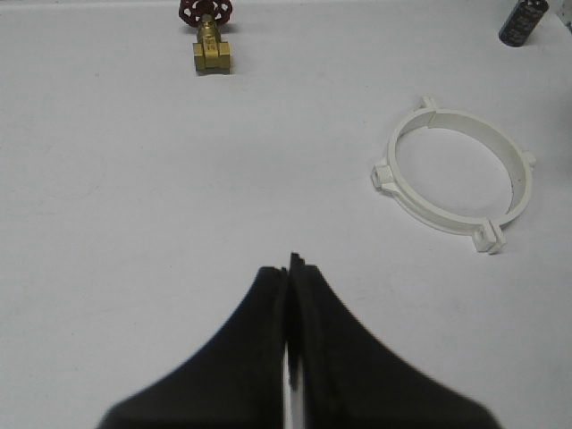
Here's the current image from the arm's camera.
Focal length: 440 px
Query: Which has the lower depth value, the spot at pixel column 483, row 188 or the spot at pixel column 63, row 327?
Result: The spot at pixel column 63, row 327 is nearer.
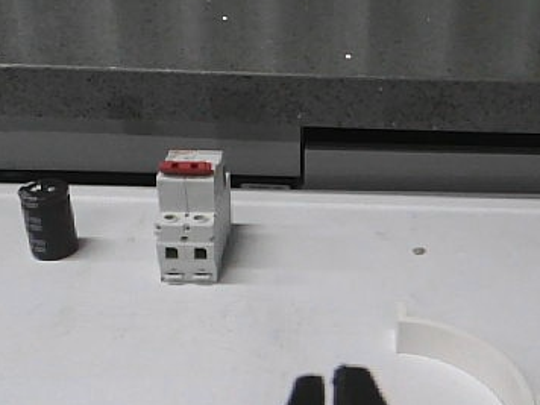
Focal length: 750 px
Query: Which has the lower depth value, the spot at pixel column 202, row 67 or the spot at pixel column 55, row 387?
Result: The spot at pixel column 55, row 387 is nearer.
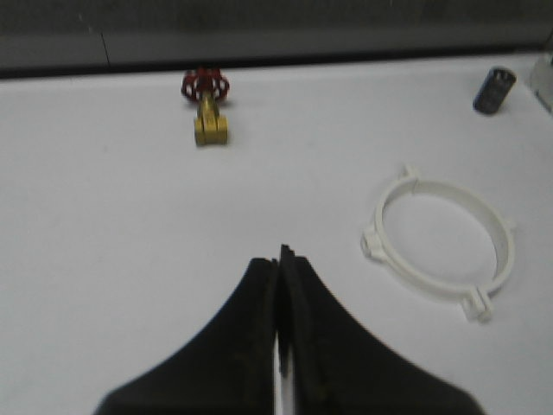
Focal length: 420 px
Query: Which has the lower depth value, the spot at pixel column 291, row 348 or the spot at pixel column 291, row 142?
Result: The spot at pixel column 291, row 348 is nearer.
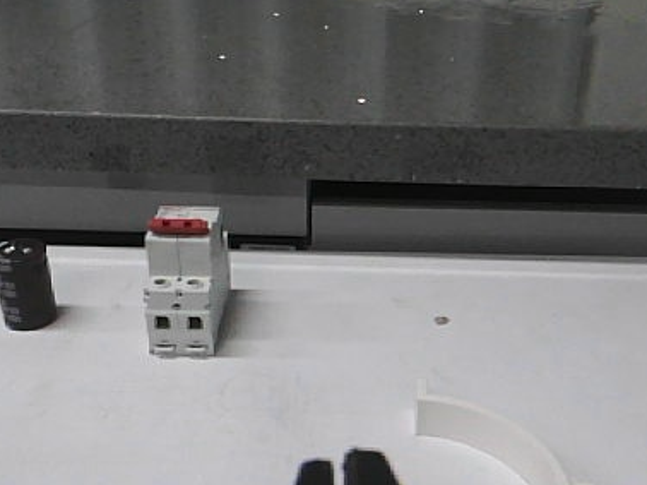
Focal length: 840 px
Query: Which has the lower depth value, the spot at pixel column 161, row 422 or the spot at pixel column 545, row 203?
Result: The spot at pixel column 161, row 422 is nearer.
